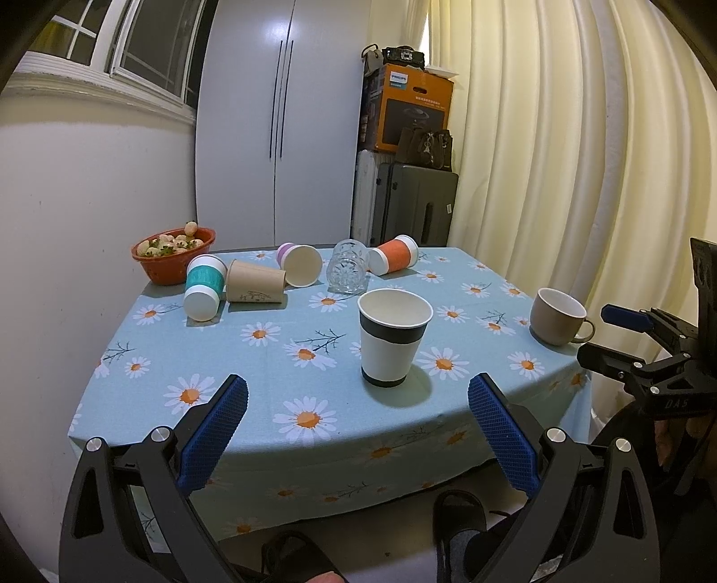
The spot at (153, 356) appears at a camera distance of 28 cm.
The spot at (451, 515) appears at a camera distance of 43 cm.
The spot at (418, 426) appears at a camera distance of 26 cm.
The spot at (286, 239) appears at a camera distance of 171 cm.
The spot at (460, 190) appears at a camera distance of 129 cm.
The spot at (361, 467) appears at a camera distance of 27 cm.
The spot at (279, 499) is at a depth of 26 cm.
